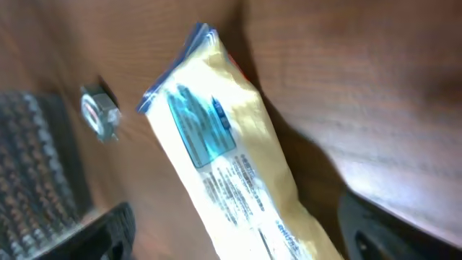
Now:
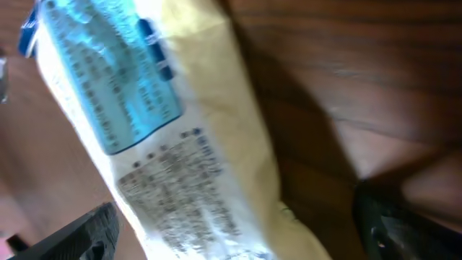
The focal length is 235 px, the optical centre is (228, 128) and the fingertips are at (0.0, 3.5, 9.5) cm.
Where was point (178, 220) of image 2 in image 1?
[232, 203]
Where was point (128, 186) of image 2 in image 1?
[207, 184]
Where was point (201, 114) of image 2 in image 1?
[245, 147]
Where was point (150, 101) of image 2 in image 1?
[217, 140]
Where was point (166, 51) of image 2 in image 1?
[225, 112]
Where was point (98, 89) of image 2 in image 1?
[191, 134]
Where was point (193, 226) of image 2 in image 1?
[241, 206]
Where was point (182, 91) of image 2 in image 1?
[234, 135]
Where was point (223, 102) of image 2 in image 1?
[257, 141]
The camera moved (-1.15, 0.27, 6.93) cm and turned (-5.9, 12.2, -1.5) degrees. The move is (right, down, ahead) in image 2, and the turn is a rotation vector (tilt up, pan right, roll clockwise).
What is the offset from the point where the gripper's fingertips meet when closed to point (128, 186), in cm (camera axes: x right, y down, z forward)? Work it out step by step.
Same point in image 1: (207, 184)
Lens distortion: small, but the point shifts too little to triangulate reliably
Depth by eye ≈ 8.6 cm
Right of the camera = (x - centre x) * depth / focal length = (128 - 228) * 8.6 / 235 = -3.7 cm
Down from the camera = (y - centre y) * depth / focal length = (186 - 128) * 8.6 / 235 = 2.1 cm
Offset = (right, down, depth) - fingertips = (-3.7, 2.1, 8.6) - (0.0, 3.5, 9.5) = (-3.7, -1.4, -0.9) cm
Between the fingers? maybe
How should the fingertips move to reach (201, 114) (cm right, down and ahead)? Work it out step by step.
Same point in image 1: (245, 147)
Lens distortion: small
With the camera's turn undone = (245, 147) rotated by (5.9, -12.2, 1.5) degrees = (195, 123)
Shift in y = 123 - 114 = 9 px, too small to triangulate
Depth by eye ≈ 7.9 cm
Right of the camera = (x - centre x) * depth / focal length = (201 - 228) * 7.9 / 235 = -0.9 cm
Down from the camera = (y - centre y) * depth / focal length = (114 - 128) * 7.9 / 235 = -0.5 cm
Offset = (right, down, depth) - fingertips = (-0.9, -0.5, 7.9) - (0.0, 3.5, 9.5) = (-0.9, -4.0, -1.6) cm
Between the fingers? no
